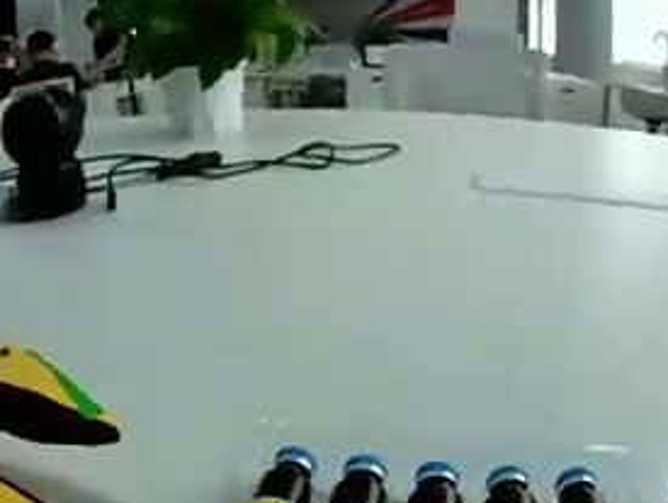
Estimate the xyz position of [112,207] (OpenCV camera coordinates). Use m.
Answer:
(-0.230, -0.046, 0.499)

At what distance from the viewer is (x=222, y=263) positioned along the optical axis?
0.366 meters

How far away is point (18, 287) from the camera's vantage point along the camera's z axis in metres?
0.334

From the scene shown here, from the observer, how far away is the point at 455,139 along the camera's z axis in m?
0.785

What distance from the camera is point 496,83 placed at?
4.745ft

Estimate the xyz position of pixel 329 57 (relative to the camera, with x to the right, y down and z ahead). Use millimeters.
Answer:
(-30, -1597, 4008)

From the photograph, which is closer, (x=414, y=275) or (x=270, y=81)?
(x=414, y=275)

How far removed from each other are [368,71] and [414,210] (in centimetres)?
295.6

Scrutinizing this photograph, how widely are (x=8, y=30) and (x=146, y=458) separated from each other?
6.822m

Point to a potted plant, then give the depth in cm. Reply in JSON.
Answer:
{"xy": [200, 30], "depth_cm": 76.0}

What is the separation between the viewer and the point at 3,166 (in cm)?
80.1

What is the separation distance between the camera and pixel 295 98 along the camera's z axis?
3924 mm

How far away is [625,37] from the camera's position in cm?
316.7

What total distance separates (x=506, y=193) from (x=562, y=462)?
1.240 ft

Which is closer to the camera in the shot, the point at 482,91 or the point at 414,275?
the point at 414,275

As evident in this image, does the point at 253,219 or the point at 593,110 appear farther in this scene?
the point at 593,110

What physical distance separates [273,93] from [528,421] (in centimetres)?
408.5

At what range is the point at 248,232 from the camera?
1.386ft
